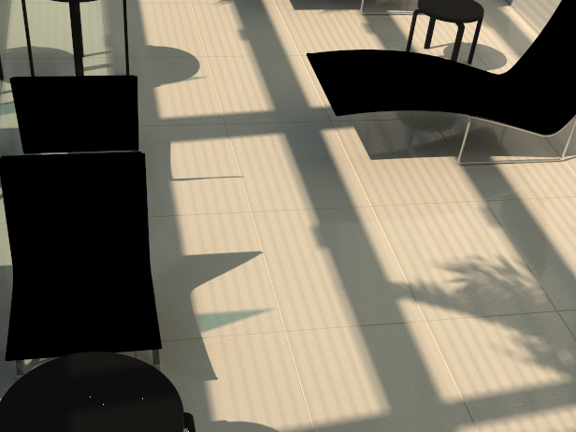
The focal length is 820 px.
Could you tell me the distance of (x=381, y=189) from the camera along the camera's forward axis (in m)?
5.70

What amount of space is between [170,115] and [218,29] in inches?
64.4

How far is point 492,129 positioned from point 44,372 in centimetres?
449

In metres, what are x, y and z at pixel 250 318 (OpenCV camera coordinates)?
(-0.21, 0.57, 4.51)

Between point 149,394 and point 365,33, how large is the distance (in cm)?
550

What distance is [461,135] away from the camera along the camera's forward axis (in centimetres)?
642

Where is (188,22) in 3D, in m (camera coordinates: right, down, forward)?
(-0.91, -1.73, 7.66)

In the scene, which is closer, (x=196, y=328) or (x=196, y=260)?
(x=196, y=328)

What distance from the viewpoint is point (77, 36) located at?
605 centimetres

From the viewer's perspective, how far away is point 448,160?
6.09 meters

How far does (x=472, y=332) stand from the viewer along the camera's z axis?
458 centimetres

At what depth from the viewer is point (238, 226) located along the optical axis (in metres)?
5.20

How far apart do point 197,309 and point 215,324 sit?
15cm

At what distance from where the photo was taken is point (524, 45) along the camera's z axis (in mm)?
7911

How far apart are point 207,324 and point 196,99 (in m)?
2.57

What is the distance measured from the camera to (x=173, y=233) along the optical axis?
16.7 feet

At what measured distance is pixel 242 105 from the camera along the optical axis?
650 centimetres

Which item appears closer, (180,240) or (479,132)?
(180,240)

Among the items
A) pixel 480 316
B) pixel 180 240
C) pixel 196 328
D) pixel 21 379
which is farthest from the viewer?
pixel 180 240

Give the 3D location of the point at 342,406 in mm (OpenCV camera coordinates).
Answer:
(277, 959, 4038)

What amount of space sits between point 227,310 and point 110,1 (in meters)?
4.39

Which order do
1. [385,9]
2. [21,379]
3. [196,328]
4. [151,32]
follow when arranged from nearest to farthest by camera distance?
[21,379] → [196,328] → [151,32] → [385,9]

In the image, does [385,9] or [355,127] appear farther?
[385,9]
